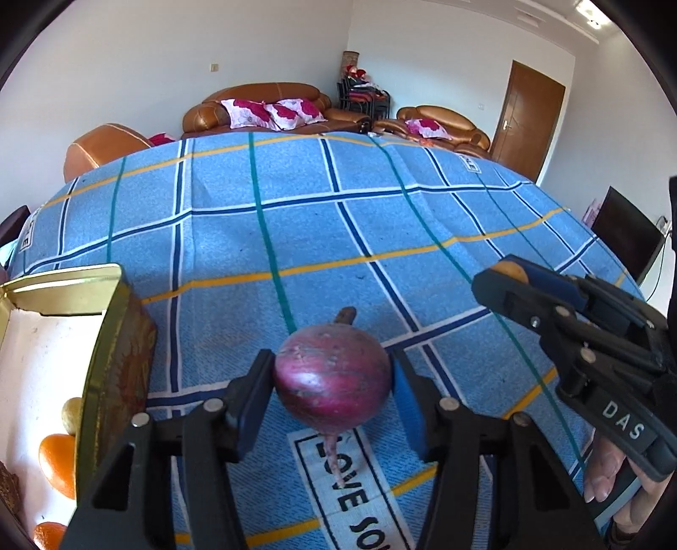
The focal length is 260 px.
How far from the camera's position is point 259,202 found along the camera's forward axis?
0.224 metres

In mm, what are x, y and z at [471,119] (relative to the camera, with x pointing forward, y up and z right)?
(2799, 2520, 2093)

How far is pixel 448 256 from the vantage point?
8.86 inches

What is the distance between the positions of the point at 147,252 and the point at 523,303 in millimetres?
260

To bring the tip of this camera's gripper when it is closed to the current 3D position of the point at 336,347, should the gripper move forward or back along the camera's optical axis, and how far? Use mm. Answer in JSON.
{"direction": "back", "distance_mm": 33}

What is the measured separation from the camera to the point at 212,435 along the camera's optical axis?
6.2cm

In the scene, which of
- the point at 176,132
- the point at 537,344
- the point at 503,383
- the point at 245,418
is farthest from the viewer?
the point at 176,132

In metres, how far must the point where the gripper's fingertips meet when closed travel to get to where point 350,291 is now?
0.064

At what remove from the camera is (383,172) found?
0.864 ft

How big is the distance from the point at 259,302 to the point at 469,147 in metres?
3.524

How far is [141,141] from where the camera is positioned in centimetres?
74.1

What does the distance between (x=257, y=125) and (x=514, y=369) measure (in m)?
2.325

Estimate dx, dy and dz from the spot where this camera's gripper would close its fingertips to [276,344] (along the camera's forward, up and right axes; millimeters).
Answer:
(17, 2, -32)

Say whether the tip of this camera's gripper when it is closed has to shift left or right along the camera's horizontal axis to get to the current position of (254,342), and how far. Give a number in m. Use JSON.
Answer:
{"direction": "left", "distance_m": 0.045}

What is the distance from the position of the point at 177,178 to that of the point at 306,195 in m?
0.135

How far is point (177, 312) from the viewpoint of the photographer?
0.154 m

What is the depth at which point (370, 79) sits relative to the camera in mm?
3091

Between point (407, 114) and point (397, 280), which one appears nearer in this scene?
point (397, 280)

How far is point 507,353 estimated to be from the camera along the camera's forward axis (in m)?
0.154

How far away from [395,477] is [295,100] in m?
3.071

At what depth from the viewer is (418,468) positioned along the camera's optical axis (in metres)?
0.102

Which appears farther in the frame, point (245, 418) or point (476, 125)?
point (476, 125)

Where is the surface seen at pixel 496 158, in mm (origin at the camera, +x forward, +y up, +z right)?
(3004, 2022, 2542)

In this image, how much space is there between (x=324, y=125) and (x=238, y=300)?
2.801 metres

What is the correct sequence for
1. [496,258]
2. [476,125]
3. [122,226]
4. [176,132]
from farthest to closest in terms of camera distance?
[476,125] → [176,132] → [496,258] → [122,226]

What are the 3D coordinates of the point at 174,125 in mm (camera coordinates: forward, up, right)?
(1721, 1523, -1460)

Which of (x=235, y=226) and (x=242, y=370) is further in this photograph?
(x=235, y=226)
